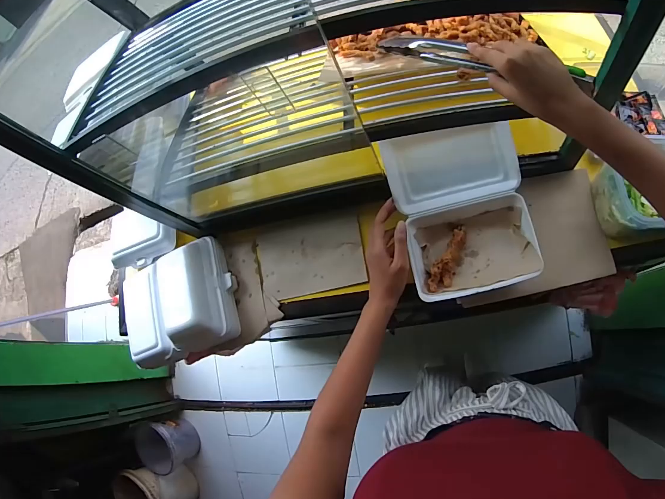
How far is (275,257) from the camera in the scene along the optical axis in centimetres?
62.8

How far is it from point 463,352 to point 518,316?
252 millimetres

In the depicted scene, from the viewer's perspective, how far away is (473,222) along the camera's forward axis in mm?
532

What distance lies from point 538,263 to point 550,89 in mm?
262

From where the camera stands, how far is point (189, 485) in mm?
1444

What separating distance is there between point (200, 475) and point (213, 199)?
1.55 metres

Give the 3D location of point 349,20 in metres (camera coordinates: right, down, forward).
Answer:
(0.007, -0.198, 0.275)

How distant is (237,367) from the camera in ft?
5.07

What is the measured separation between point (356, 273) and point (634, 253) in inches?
20.12

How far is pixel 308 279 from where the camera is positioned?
1.953 feet

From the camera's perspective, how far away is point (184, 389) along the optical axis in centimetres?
163.8

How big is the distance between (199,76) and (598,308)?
2.736ft

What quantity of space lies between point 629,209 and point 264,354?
1.44 metres

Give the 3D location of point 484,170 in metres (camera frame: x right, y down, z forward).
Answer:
(0.225, -0.120, 0.509)

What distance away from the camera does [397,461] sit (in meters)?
0.26

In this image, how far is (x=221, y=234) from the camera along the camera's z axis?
0.67 m

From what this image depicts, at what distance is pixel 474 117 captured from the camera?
16.91 inches

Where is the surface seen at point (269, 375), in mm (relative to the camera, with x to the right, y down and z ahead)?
(-287, 538, 1516)
